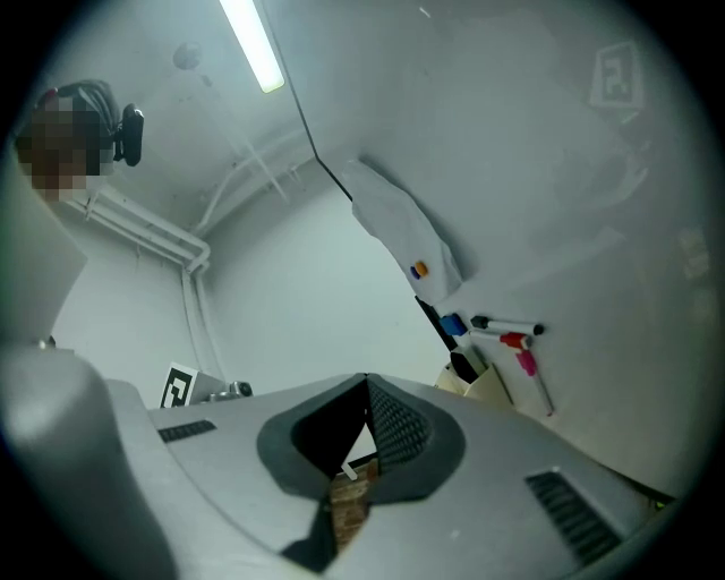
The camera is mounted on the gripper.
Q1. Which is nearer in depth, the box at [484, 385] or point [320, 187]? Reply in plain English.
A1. The box at [484, 385], it seems.

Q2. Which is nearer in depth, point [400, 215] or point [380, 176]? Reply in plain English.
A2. Point [380, 176], it seems.

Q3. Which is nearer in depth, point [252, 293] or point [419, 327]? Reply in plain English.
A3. Point [419, 327], it seems.

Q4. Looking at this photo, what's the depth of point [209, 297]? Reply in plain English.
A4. Around 1.7 m.

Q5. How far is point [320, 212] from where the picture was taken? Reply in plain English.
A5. That's 1.9 m.

